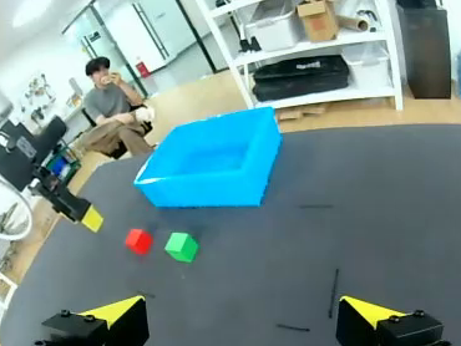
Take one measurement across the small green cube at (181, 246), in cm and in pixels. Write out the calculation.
Physical size ≈ 4.5 cm
Endpoints: (168, 240), (196, 253)
Size in the image = √((196 - 168)² + (253 - 240)²) = 31 px
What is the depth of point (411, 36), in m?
1.183
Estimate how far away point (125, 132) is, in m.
1.641
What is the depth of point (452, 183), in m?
0.277
